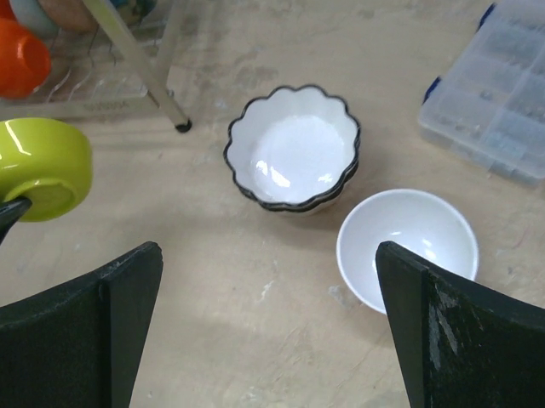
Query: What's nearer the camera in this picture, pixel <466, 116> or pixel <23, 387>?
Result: pixel <23, 387>
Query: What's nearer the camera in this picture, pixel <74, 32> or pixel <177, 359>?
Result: pixel <177, 359>
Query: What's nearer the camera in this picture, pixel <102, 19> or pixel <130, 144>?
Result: pixel <102, 19>
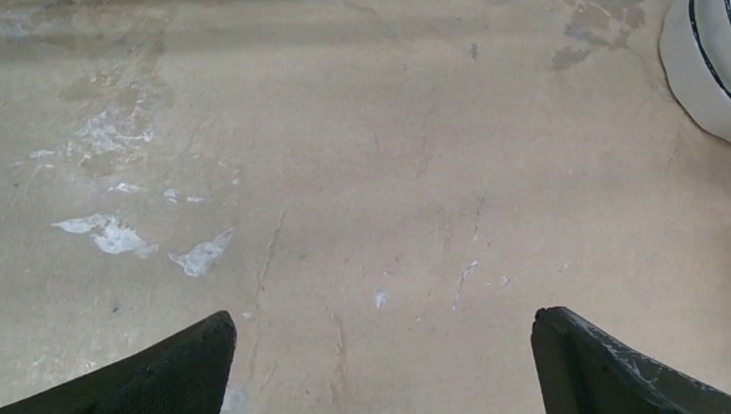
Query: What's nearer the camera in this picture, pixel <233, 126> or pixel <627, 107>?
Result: pixel <233, 126>
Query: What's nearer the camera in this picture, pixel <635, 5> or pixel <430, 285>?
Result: pixel <430, 285>
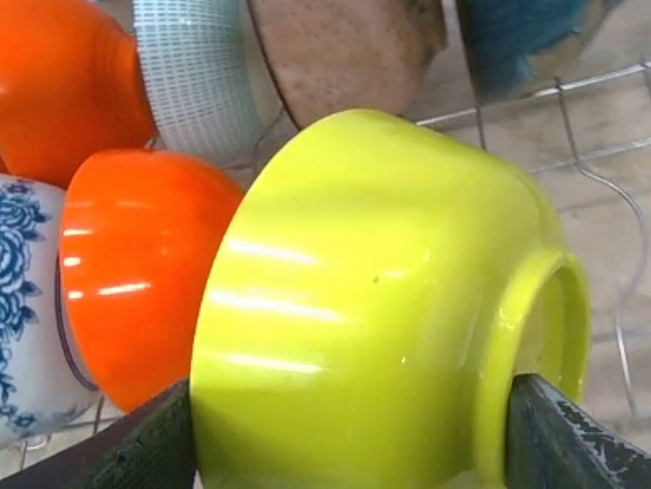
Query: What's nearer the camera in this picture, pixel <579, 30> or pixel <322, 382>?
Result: pixel <322, 382>
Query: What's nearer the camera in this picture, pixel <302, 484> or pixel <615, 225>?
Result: pixel <302, 484>
